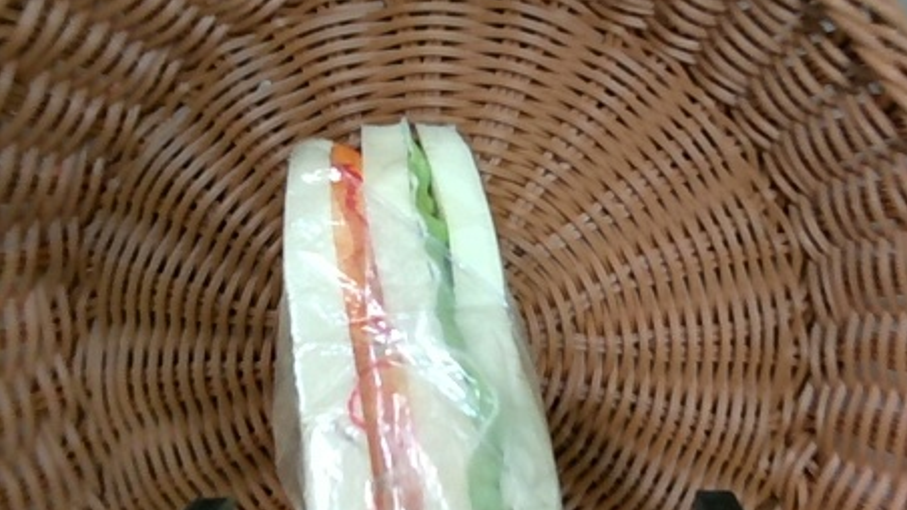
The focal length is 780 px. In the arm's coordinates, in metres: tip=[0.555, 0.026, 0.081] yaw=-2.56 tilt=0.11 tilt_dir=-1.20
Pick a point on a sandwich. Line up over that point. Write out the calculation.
Sandwich: at (422, 430)
Going straight down, the gripper lands at: (460, 469)
Gap right in the picture ≈ -0.007 m
Gap up in the picture ≈ 0.012 m
Picture right, in the arm's axes = (cos(yaw), sin(yaw)) = (cos(-2.56), sin(-2.56)) = (-0.836, -0.549)
Picture up, in the arm's axes = (-sin(yaw), cos(yaw)) = (0.549, -0.836)
Move = gap right × picture right + gap up × picture up = -0.007 × (-0.836, -0.549) + 0.012 × (0.549, -0.836) = (0.012, -0.006) m
Target = tip + move = (0.555, 0.026) + (0.012, -0.006) = (0.567, 0.020) m
Length of the move = √(0.012² + (-0.006)²) = 0.013 m
Already lined up (within 0.02 m)? 0.013 < 0.02, so yes
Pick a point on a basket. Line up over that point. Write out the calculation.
Basket: at (773, 127)
Going straight down, the gripper lands at: (460, 469)
Gap right in the picture ≈ 0.090 m
Gap up in the picture ≈ 0.075 m
Picture right, in the arm's axes = (cos(yaw), sin(yaw)) = (cos(-2.56), sin(-2.56)) = (-0.836, -0.549)
Picture up, in the arm's axes = (-sin(yaw), cos(yaw)) = (0.549, -0.836)
Move = gap right × picture right + gap up × picture up = 0.090 × (-0.836, -0.549) + 0.075 × (0.549, -0.836) = (-0.034, -0.112) m
Target = tip + move = (0.555, 0.026) + (-0.034, -0.112) = (0.521, -0.086) m
Length of the move = √((-0.034)² + (-0.112)²) = 0.117 m
Already lined up (within 0.02 m)? 0.117 ≥ 0.02, so no
